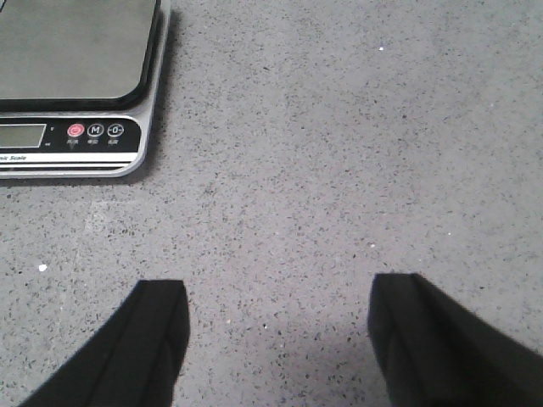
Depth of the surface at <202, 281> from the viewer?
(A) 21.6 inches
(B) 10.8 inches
B
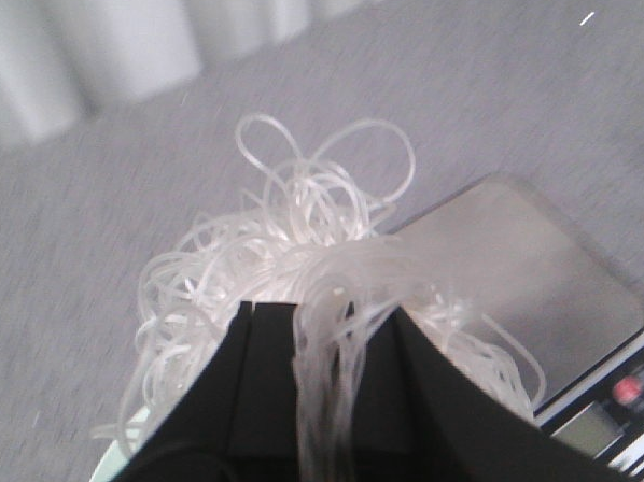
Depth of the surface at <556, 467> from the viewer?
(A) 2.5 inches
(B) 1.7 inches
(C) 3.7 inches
A
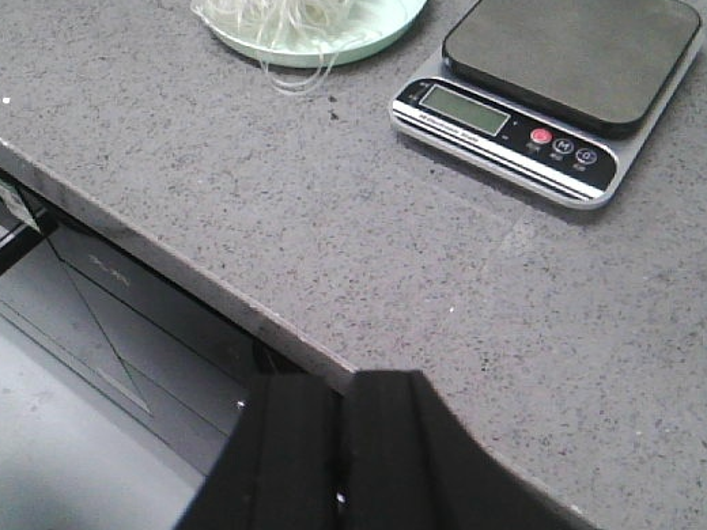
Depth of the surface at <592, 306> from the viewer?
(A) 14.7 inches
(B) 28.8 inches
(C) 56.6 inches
A
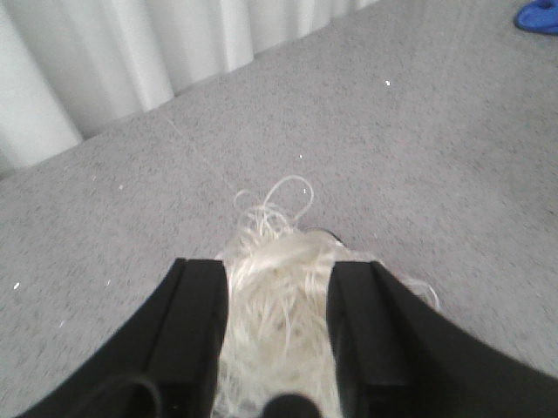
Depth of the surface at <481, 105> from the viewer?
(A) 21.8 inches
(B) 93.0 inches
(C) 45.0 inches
A
